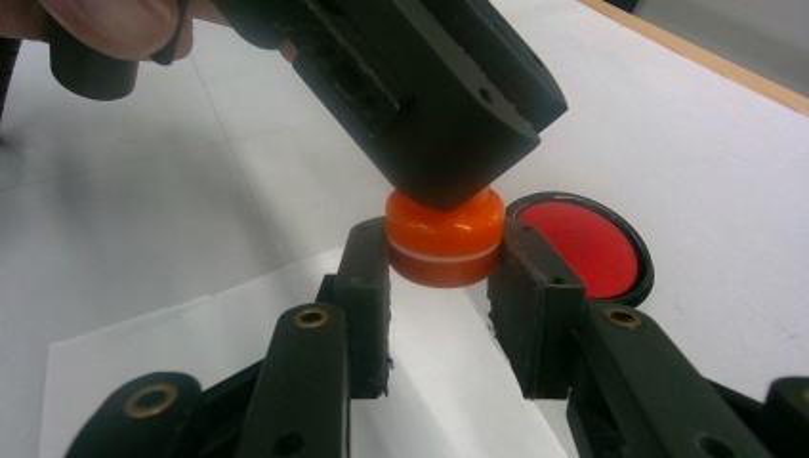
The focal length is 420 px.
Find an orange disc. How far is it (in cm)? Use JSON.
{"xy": [445, 243], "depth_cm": 7.4}
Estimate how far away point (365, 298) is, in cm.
7.1
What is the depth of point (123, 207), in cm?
19.0
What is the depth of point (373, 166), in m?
0.226
